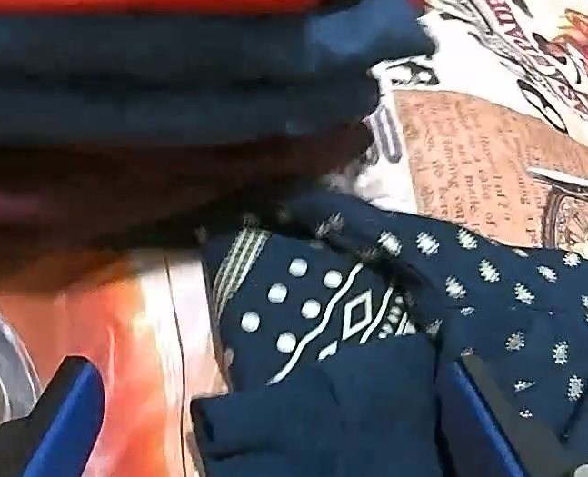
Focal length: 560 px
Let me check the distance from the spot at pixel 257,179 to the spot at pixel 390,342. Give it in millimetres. 99 mm
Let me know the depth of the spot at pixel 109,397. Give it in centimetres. 24.7 cm
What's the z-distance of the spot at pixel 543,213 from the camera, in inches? 13.9 in
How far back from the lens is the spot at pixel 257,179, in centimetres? 26.6 cm
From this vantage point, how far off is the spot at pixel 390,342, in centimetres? 24.8 cm
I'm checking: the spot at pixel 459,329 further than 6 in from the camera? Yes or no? yes
